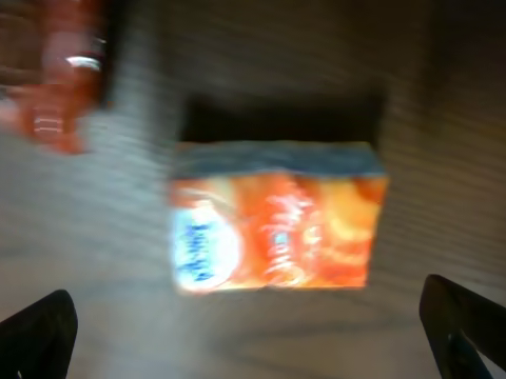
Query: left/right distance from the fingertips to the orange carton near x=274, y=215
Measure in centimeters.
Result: 1.1 cm right.
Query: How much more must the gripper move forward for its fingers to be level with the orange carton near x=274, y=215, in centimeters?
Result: 2.1 cm.
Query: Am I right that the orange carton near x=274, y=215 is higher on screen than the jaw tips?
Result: Yes.
